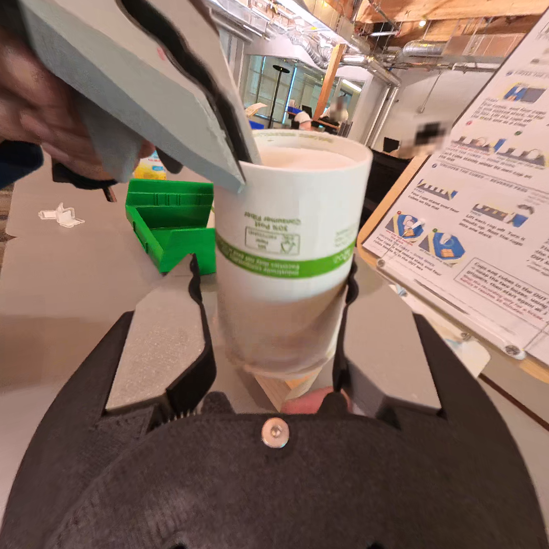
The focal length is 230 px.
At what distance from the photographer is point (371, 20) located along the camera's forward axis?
466.8 cm

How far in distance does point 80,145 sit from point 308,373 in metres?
0.172

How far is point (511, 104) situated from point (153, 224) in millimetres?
638

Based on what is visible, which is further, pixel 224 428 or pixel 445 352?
pixel 445 352

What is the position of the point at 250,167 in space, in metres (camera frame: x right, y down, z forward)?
(-0.008, -0.034, 0.073)

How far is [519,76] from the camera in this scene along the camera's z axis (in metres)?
0.328

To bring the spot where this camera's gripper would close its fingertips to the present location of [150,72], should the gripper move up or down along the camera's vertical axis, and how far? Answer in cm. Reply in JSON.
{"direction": "up", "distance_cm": 3.9}

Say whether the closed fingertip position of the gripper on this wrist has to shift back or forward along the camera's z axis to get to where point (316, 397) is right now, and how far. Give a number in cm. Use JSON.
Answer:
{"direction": "forward", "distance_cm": 9.1}

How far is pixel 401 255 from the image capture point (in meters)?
0.384

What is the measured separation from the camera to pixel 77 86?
0.064m

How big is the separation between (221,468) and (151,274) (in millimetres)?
401

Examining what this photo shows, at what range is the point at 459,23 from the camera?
165.47 inches

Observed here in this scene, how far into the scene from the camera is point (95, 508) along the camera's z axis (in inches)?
1.56

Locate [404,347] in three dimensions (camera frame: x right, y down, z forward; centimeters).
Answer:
(4.2, 2.4, 7.4)

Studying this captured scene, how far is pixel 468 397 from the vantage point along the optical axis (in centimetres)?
6.1

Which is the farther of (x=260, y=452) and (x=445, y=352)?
(x=445, y=352)

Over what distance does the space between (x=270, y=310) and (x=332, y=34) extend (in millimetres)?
6752

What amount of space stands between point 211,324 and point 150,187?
1.040 ft

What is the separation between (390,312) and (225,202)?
75 mm

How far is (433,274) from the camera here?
0.353m

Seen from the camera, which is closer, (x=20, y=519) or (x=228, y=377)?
(x=20, y=519)

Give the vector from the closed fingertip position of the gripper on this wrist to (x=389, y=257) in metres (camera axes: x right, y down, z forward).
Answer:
(0.197, -0.015, 0.242)

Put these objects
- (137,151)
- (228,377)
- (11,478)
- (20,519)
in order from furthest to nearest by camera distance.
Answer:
(228,377), (11,478), (137,151), (20,519)

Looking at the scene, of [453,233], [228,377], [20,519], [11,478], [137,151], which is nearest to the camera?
[20,519]

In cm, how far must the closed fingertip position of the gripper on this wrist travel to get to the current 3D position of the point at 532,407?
51.5

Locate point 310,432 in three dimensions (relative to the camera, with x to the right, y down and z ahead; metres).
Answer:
(0.008, 0.034, 0.050)

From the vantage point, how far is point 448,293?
1.104 ft
